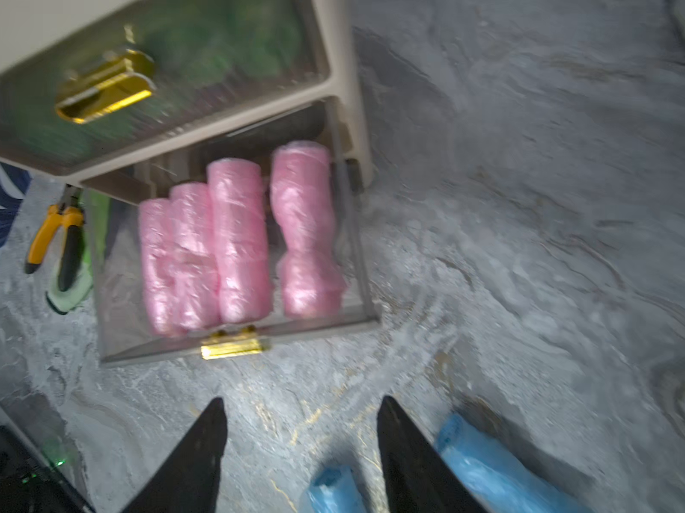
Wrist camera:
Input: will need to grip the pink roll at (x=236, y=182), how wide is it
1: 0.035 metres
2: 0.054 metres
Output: 1
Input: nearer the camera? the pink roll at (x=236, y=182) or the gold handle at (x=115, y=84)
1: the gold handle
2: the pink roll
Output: 1
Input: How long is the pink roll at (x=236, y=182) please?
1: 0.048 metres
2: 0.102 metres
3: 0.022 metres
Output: 2
